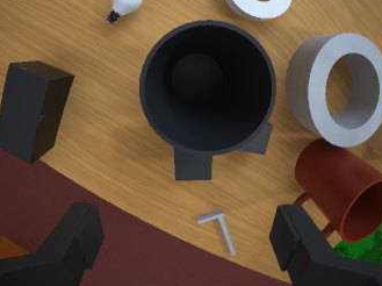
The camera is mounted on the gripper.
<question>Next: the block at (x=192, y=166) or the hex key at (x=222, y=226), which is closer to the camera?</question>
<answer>Between the block at (x=192, y=166) and the hex key at (x=222, y=226), the one closer to the camera is the block.</answer>
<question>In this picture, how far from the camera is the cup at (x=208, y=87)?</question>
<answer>The depth of the cup at (x=208, y=87) is 0.221m.</answer>
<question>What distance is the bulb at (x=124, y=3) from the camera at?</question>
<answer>The camera sees the bulb at (x=124, y=3) at a depth of 0.171m.</answer>
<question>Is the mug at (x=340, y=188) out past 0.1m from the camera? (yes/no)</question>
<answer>Yes.</answer>
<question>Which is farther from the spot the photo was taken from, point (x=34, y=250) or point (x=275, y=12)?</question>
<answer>From the camera's viewpoint, the farther of point (x=34, y=250) and point (x=275, y=12) is point (x=34, y=250).</answer>
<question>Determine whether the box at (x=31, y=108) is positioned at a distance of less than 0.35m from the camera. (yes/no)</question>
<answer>Yes.</answer>
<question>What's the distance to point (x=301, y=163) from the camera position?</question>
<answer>Looking through the camera, point (x=301, y=163) is about 0.247m away.</answer>
